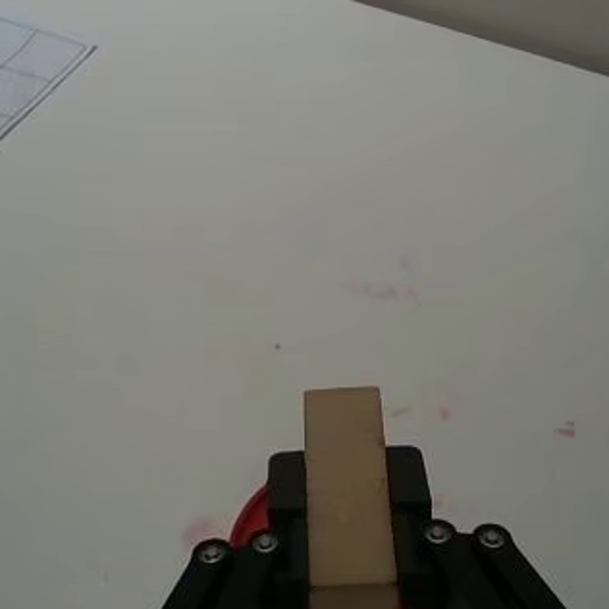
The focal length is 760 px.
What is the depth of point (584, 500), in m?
0.250
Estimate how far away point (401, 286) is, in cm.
29.3
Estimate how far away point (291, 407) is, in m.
0.256
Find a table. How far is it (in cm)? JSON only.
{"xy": [521, 259], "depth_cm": 30.9}
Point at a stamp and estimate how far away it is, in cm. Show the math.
Position in the image: (345, 498)
Edges: (307, 506), (388, 503)
Size in the image = √((388 − 307)² + (506 − 503)²) = 81 px
Real size ≈ 1.6 cm
Distance from the camera = focal length × real size ÷ size in the image = 760 × 1.6 ÷ 81 = 15.0 cm
